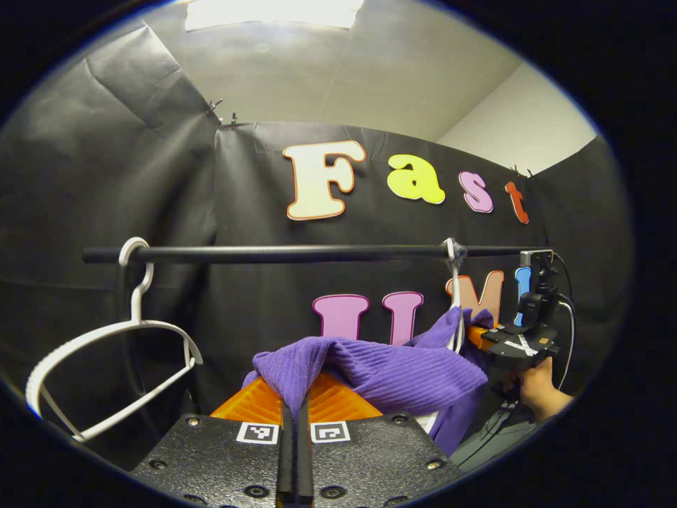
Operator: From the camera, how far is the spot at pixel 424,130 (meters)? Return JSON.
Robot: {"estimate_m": 1.899}
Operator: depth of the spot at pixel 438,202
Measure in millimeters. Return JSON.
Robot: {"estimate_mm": 729}
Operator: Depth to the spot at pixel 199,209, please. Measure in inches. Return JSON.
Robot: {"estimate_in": 18.8}
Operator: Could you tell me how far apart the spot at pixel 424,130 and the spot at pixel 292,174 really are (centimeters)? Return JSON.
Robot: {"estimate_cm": 201.1}
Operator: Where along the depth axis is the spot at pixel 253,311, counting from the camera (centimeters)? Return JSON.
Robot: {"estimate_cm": 51.7}
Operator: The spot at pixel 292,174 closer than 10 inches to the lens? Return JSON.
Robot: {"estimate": false}
